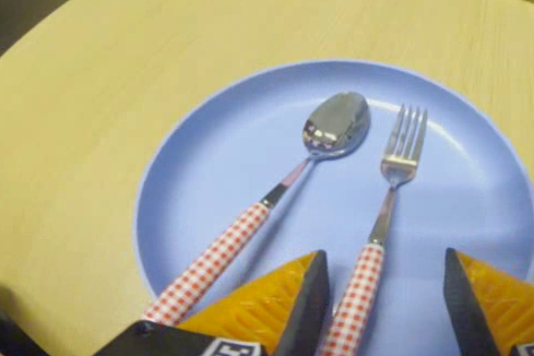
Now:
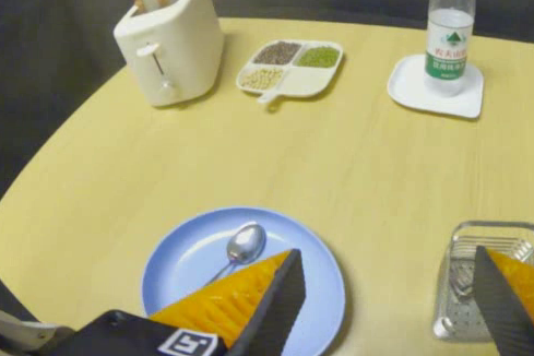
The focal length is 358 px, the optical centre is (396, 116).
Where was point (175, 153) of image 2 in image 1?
[216, 17]
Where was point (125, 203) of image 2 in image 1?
[131, 75]
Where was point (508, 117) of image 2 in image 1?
out of view
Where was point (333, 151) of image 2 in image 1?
[441, 23]
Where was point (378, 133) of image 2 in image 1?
[491, 14]
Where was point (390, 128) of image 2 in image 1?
[503, 11]
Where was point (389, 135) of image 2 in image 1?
[504, 17]
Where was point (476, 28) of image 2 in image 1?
out of view
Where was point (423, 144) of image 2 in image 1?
out of view
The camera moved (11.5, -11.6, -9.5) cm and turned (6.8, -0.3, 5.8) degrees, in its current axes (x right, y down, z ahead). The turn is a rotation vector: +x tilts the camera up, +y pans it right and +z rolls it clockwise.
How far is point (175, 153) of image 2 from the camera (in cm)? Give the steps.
In image 1: (216, 17)
Lens distortion: too large to triangulate
Estimated depth ≈ 42.4 cm
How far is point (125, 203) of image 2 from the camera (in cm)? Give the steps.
In image 1: (131, 75)
Lens distortion: too large to triangulate
Estimated depth ≈ 35.0 cm
